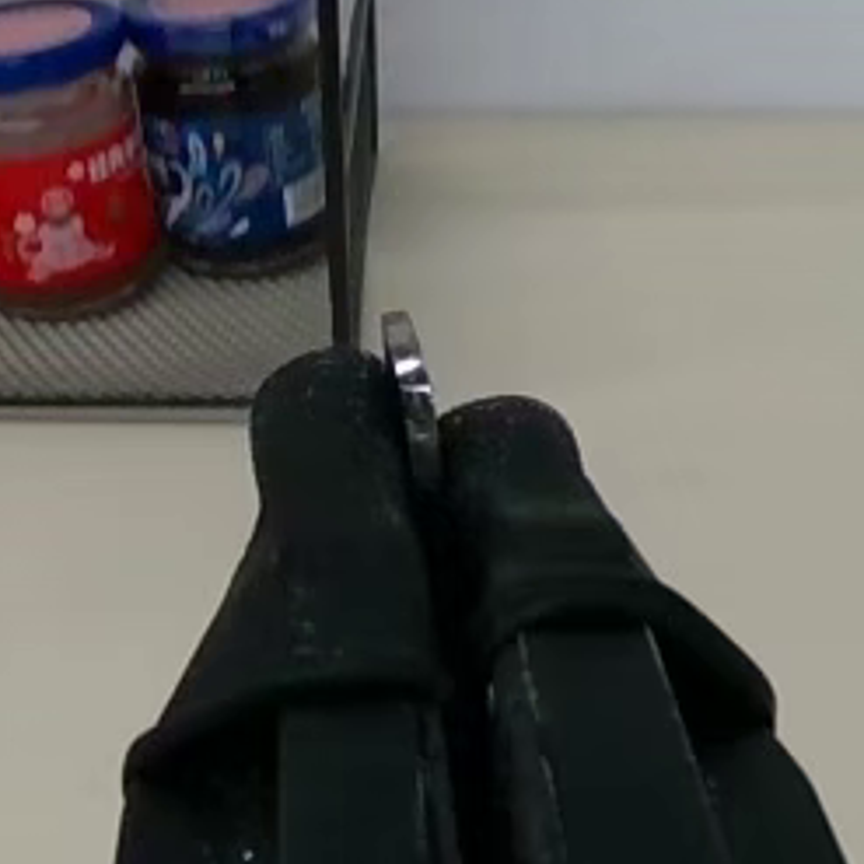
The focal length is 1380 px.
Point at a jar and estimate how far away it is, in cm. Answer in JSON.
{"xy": [33, 99], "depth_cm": 38.2}
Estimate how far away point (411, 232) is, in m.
0.458
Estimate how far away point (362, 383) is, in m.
0.097
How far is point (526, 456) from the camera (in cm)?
8.8
